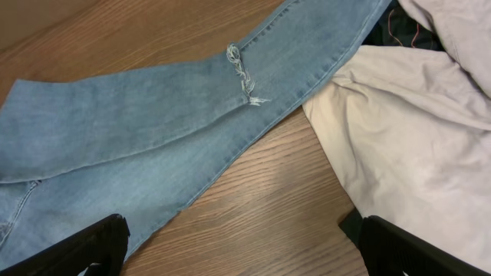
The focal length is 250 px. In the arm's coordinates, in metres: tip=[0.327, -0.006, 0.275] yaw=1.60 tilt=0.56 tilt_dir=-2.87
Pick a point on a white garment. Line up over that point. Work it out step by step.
White garment: pixel (397, 114)
Spot straight below the gripper: (272, 182)
Gap right in the image ≈ 0.168 m
Gap up in the image ≈ 0.093 m
Image right, in the arm's axes = (cos(yaw), sin(yaw)) = (cos(1.60), sin(1.60)) = (-0.029, 1.000)
Image up, in the arm's axes = (-sin(yaw), cos(yaw)) = (-1.000, -0.029)
Move = gap right × image right + gap up × image up = 0.168 × (-0.029, 1.000) + 0.093 × (-1.000, -0.029) = (-0.098, 0.165) m
Goal = tip + move = (0.327, -0.006) + (-0.098, 0.165) = (0.229, 0.159) m
Length of the move = √((-0.098)² + 0.165²) = 0.192 m
Lined up before moving (within 0.02 m)? 0.192 ≥ 0.02, so no
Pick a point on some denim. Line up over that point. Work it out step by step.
Denim: pixel (121, 141)
Spot straight below the gripper: (272, 182)
Gap right in the image ≈ -0.249 m
Gap up in the image ≈ 0.061 m
Image right, in the arm's axes = (cos(yaw), sin(yaw)) = (cos(1.60), sin(1.60)) = (-0.029, 1.000)
Image up, in the arm's axes = (-sin(yaw), cos(yaw)) = (-1.000, -0.029)
Move = gap right × image right + gap up × image up = -0.249 × (-0.029, 1.000) + 0.061 × (-1.000, -0.029) = (-0.054, -0.251) m
Goal = tip + move = (0.327, -0.006) + (-0.054, -0.251) = (0.273, -0.257) m
Length of the move = √((-0.054)² + (-0.251)²) = 0.257 m
Lined up before moving (within 0.02 m)? 0.257 ≥ 0.02, so no
